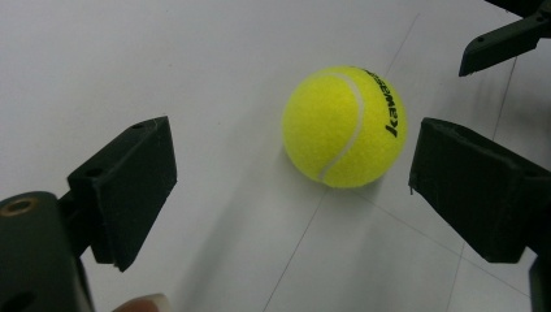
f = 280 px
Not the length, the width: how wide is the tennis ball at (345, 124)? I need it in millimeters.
62
